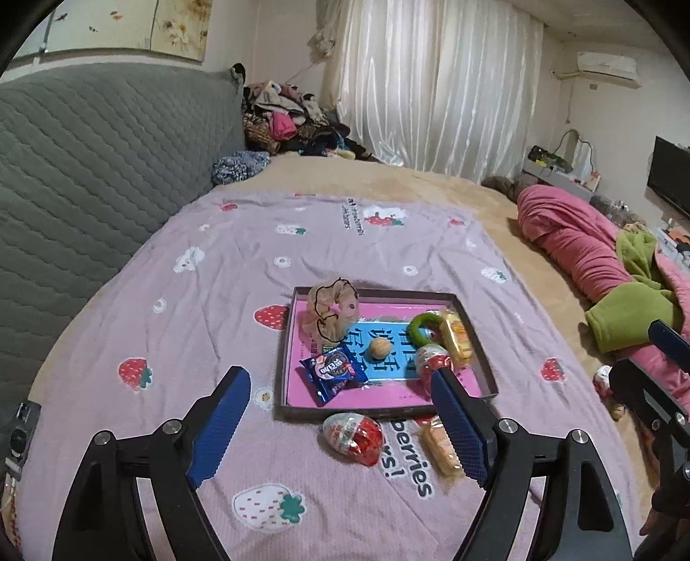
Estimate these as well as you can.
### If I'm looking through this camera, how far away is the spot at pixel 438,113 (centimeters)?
The camera is 217 cm from the spot at pixel 438,113.

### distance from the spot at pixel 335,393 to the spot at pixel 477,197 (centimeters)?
It comes to 129 cm.

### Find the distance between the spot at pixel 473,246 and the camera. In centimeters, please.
74 cm from the camera.

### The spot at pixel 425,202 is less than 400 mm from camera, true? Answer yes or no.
No.

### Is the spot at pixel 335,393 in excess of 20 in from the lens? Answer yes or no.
No.

